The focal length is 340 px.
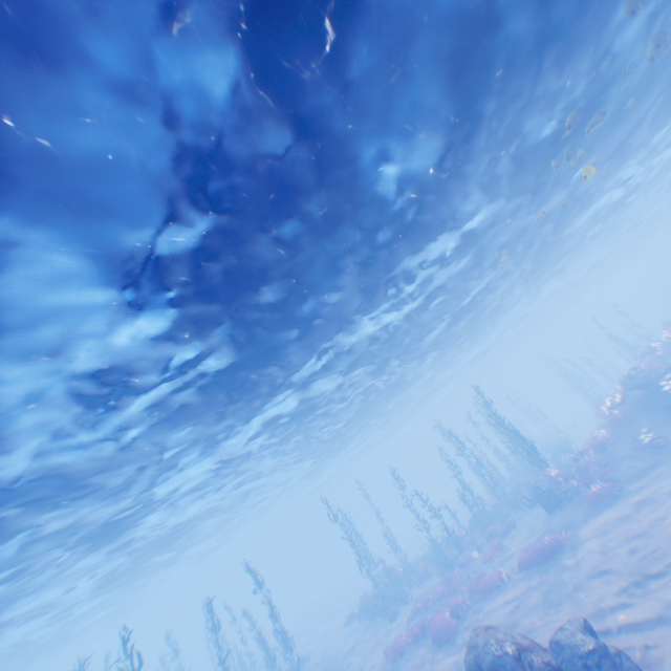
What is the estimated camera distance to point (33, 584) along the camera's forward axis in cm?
1830

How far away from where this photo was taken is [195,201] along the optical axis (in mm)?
6859

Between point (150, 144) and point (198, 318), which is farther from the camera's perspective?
point (198, 318)

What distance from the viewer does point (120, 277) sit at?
721cm

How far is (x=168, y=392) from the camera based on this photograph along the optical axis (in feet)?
37.7

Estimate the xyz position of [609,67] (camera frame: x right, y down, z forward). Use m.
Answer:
(9.21, -9.00, 11.27)

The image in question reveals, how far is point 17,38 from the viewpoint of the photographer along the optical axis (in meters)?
4.05

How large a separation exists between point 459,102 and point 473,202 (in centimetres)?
496

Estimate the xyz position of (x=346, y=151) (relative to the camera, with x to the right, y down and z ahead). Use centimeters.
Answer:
(26, -437, 797)

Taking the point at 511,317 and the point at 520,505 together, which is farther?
the point at 511,317

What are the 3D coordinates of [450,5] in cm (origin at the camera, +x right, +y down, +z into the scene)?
(229, -656, 668)

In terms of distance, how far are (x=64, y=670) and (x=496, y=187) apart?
310ft

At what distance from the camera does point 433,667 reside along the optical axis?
1345 centimetres

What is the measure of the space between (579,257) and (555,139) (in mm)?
24487

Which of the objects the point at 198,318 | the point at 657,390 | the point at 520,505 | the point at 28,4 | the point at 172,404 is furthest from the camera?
the point at 520,505

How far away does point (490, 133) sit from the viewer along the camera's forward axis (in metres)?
10.4

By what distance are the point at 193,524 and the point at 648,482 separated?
3084cm

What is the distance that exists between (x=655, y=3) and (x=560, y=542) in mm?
20225

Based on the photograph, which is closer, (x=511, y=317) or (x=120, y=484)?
(x=120, y=484)

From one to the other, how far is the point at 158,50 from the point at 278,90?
2013 millimetres

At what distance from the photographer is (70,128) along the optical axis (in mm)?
4945

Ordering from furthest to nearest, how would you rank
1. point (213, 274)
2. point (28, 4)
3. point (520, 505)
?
1. point (520, 505)
2. point (213, 274)
3. point (28, 4)

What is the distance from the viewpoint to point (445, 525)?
23359 millimetres
